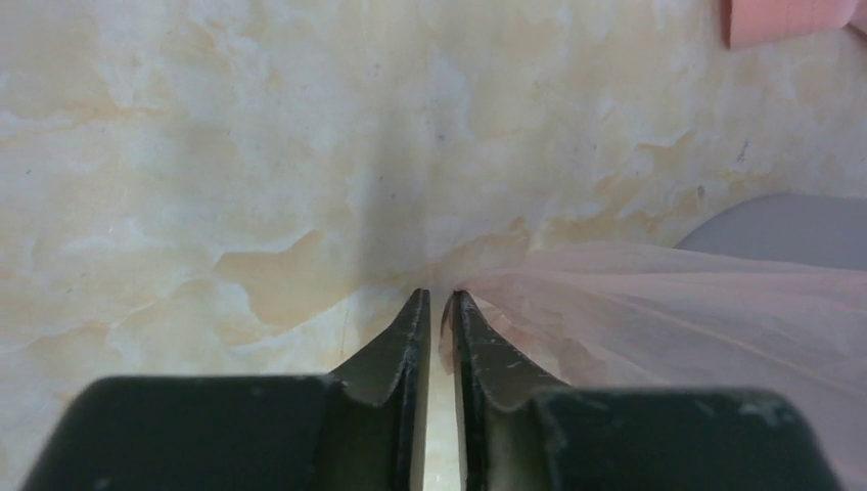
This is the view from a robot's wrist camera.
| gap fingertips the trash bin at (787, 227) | 159mm |
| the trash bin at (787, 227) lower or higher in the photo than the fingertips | higher |
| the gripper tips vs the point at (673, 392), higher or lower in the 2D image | higher |
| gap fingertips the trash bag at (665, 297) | 97mm |
